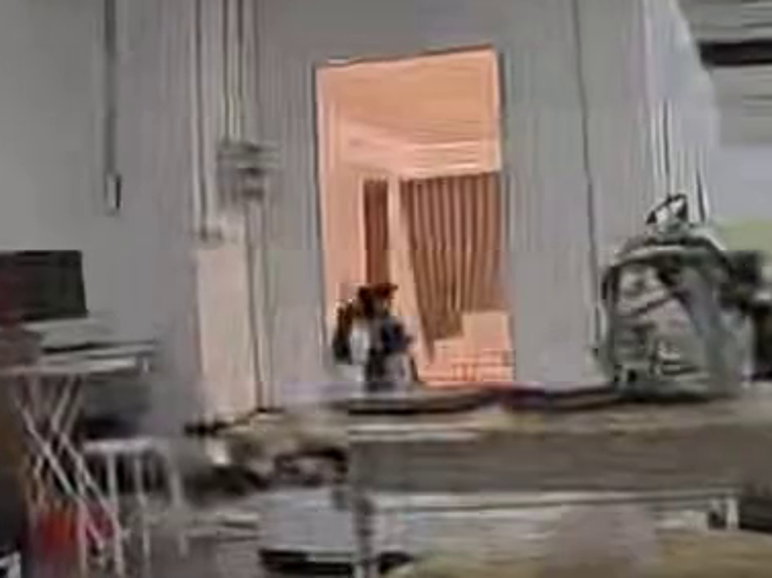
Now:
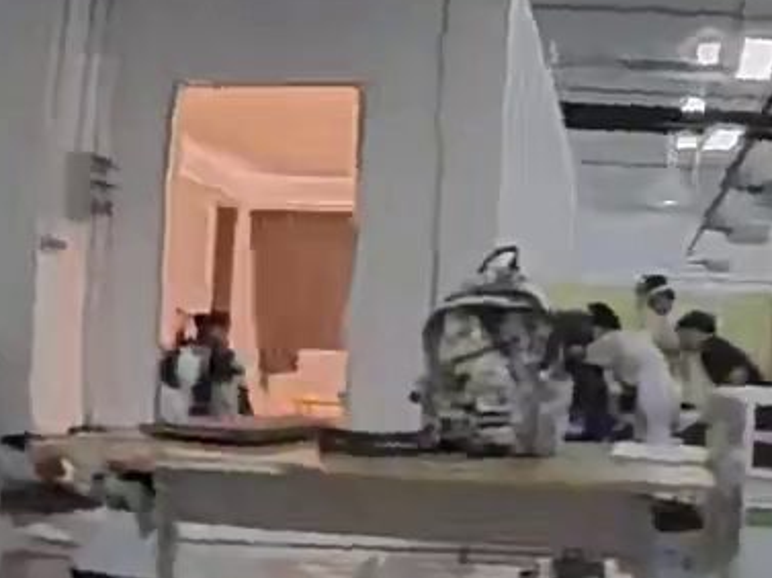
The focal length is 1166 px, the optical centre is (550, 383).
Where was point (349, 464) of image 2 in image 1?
[538, 423]
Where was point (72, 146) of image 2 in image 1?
[220, 137]
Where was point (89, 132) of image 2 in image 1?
[234, 121]
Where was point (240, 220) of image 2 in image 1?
[391, 191]
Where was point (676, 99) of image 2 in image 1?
out of view
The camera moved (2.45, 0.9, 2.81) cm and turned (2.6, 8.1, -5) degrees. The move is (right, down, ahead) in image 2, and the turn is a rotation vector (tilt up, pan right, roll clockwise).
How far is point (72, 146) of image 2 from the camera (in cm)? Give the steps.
In image 1: (220, 137)
Lens distortion: too large to triangulate
Estimated depth ~ 616.4 cm
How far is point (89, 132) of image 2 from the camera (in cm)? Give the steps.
In image 1: (234, 121)
Lens distortion: too large to triangulate
Estimated depth ~ 628.8 cm
